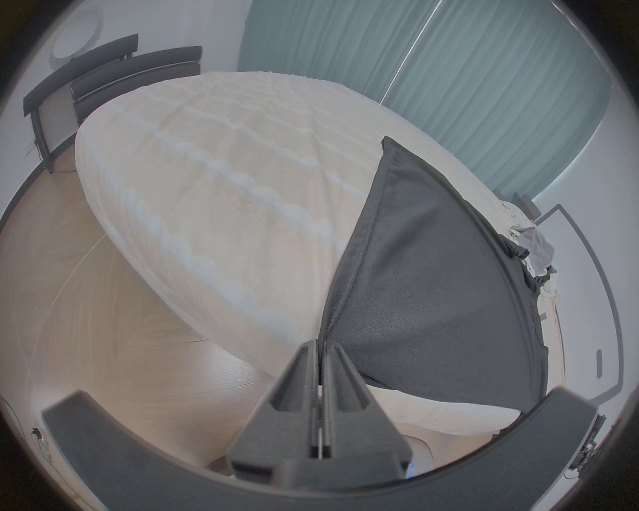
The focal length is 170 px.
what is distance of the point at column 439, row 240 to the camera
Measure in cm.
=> about 18.5 cm
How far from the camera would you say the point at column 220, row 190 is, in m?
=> about 0.123 m
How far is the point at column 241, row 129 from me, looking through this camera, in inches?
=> about 6.9 in
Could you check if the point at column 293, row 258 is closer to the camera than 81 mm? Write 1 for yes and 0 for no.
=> 0
